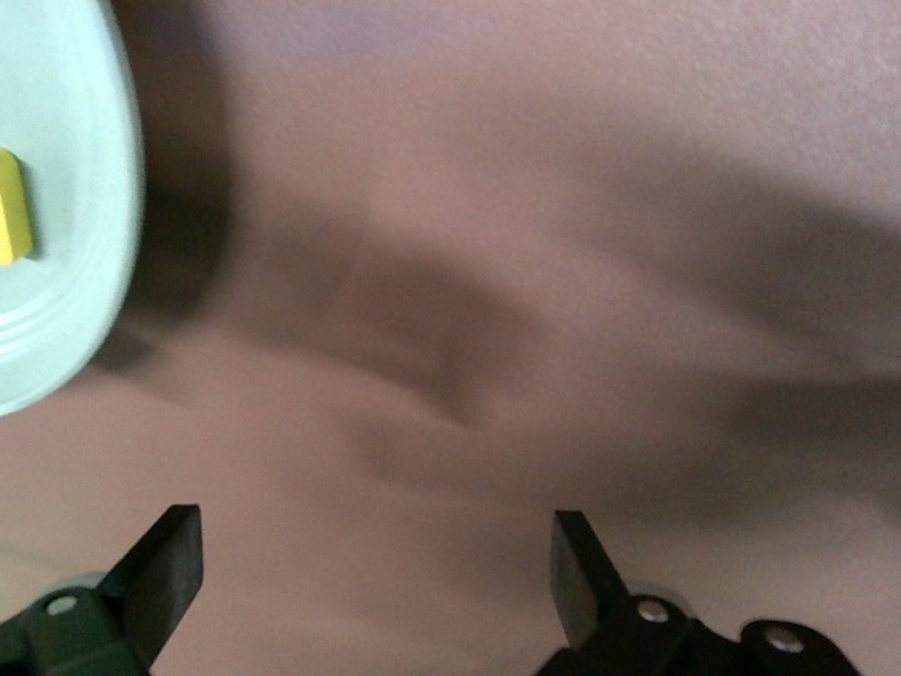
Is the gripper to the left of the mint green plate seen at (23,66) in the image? nope
